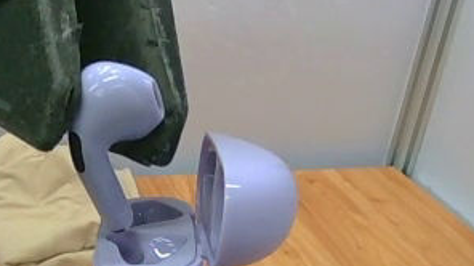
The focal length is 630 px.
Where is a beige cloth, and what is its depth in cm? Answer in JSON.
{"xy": [36, 210], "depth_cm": 66.7}
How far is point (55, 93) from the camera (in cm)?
10.4
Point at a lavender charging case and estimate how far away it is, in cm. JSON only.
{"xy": [149, 265], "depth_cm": 11.0}
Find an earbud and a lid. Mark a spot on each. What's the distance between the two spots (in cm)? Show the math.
Earbud: at (120, 98), depth ≈ 10.7 cm
Lid: at (245, 202), depth ≈ 11.0 cm
Offset in the image plane ≈ 2.8 cm
Depth offset = 11.0 − 10.7 = 0.3 cm
Straight-line distance = √(offset in the image plane² + depth offset²) = √(2.8² + 0.3²) = 2.8 cm
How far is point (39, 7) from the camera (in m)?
0.111
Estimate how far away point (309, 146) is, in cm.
90.4
